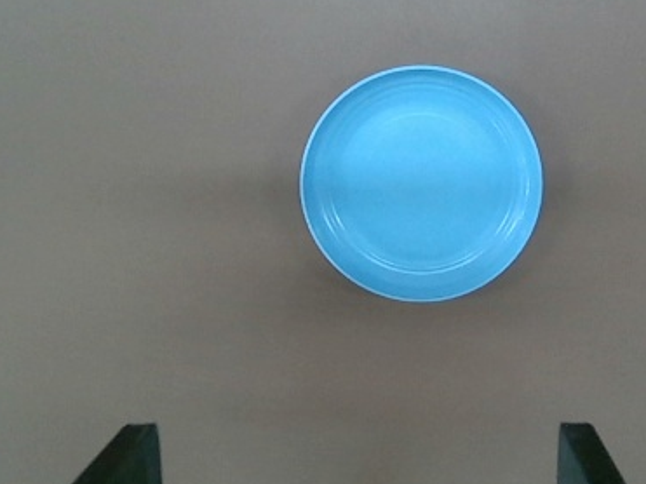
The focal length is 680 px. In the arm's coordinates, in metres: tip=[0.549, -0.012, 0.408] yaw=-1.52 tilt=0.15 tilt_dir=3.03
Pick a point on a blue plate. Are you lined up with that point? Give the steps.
Blue plate: pixel (420, 185)
Spot straight below the gripper: (402, 143)
Gap right in the picture ≈ 0.014 m
Gap up in the picture ≈ -0.036 m
Picture right, in the arm's axes = (cos(yaw), sin(yaw)) = (cos(-1.52), sin(-1.52)) = (0.051, -0.999)
Picture up, in the arm's axes = (-sin(yaw), cos(yaw)) = (0.999, 0.051)
Move = gap right × picture right + gap up × picture up = 0.014 × (0.051, -0.999) + (-0.036) × (0.999, 0.051) = (-0.035, -0.016) m
New position = tip + move = (0.549, -0.012) + (-0.035, -0.016) = (0.514, -0.028) m
Length of the move = √((-0.035)² + (-0.016)²) = 0.038 m
Lined up (within 0.02 m)? 0.038 ≥ 0.02, so no
